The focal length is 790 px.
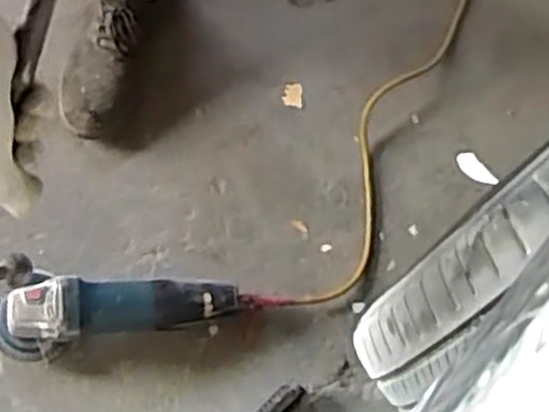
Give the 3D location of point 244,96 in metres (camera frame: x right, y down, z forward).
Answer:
(-0.039, -0.140, 1.010)

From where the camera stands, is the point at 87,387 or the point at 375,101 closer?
the point at 87,387

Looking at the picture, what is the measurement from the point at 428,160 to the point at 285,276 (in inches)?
9.11

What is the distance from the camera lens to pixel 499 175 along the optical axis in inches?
39.15

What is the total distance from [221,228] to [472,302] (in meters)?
0.476

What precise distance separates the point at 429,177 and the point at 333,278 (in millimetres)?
174

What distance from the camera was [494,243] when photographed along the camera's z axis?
51.2 cm

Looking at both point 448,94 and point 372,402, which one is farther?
point 448,94

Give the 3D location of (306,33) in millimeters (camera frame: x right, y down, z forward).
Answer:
(42, -227, 1039)

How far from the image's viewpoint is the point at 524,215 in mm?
499

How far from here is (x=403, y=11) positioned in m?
1.056

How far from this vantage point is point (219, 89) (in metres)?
1.009

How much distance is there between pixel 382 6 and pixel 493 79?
173 millimetres

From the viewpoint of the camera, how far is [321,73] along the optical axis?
1.022 metres

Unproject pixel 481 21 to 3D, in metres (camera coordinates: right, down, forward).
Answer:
(0.274, -0.245, 1.061)

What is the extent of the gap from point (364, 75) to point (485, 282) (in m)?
0.550

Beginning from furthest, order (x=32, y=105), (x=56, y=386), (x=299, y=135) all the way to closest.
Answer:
(x=299, y=135) > (x=56, y=386) > (x=32, y=105)

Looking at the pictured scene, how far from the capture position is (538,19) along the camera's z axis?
1.058m

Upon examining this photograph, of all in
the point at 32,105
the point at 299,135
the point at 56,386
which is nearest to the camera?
the point at 32,105

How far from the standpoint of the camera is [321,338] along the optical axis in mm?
939

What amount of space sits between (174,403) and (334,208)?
29.9 cm

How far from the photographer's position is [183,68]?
3.268 feet
